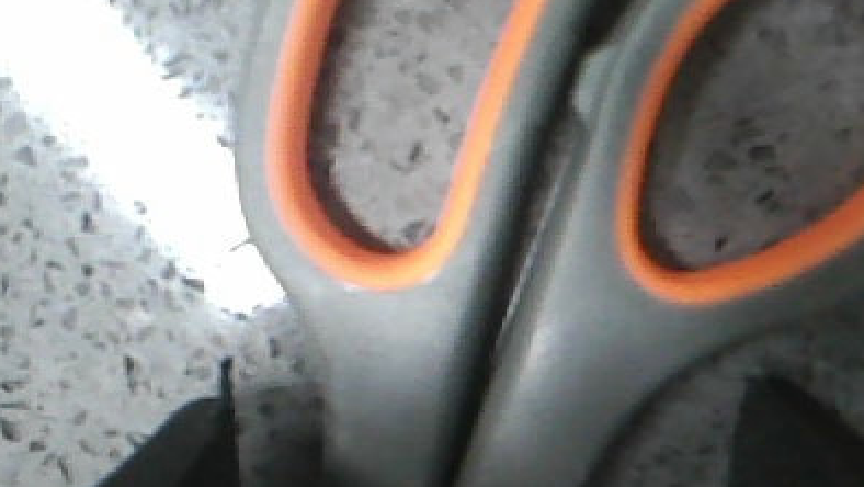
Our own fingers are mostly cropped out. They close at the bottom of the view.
What distance is the scissors near (481,387) from the camera at?
A: 4.7 inches B: 3.2 inches

A

